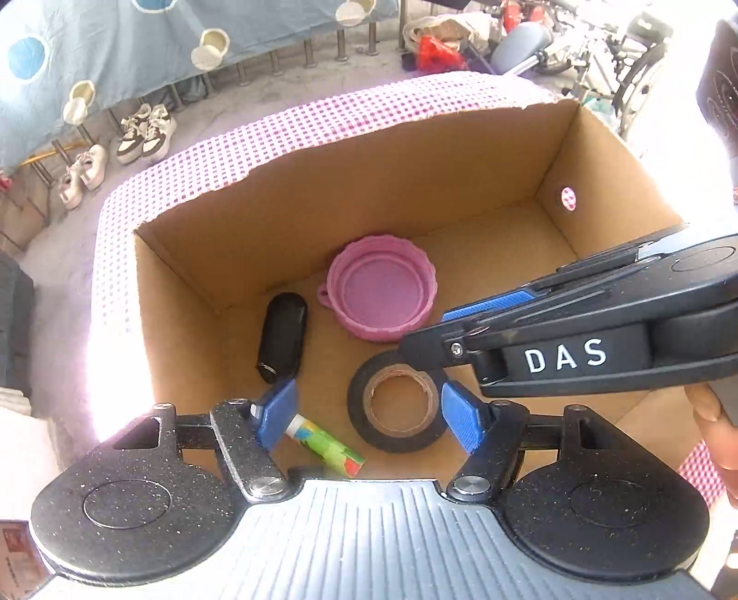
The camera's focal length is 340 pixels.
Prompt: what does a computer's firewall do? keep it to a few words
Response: blocks unwanted network traffic

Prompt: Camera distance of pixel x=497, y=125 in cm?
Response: 19.5 centimeters

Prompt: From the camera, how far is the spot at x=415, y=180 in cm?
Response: 21.5 centimeters

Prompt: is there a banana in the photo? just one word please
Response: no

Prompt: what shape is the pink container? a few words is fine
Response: round with a wavy rim

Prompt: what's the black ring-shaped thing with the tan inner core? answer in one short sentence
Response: it's a roll of black tape.

